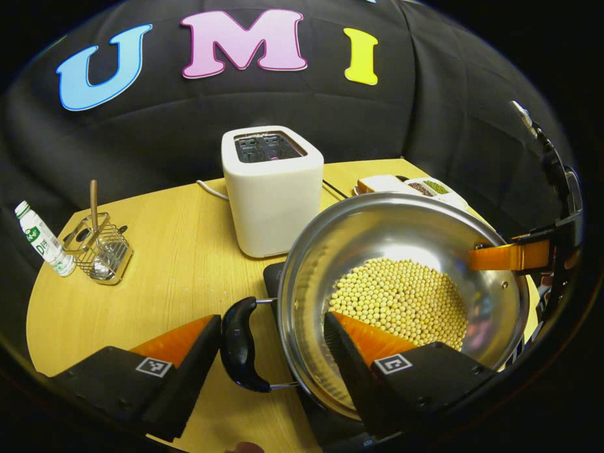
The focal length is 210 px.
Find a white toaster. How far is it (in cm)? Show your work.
Position in the image: (272, 189)
Edges: (228, 197), (323, 181)
Apparent span = √((323 − 228)² + (197 − 181)²) = 96 px
Physical span ≈ 11.6 cm
Distance from the camera = focal length × physical span ÷ apparent span = 210 × 11.6 ÷ 96 = 25.4 cm
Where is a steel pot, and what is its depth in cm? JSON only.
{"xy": [407, 245], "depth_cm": 22.4}
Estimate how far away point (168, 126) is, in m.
0.49
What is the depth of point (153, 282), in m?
0.29
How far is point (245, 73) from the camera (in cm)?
44.7
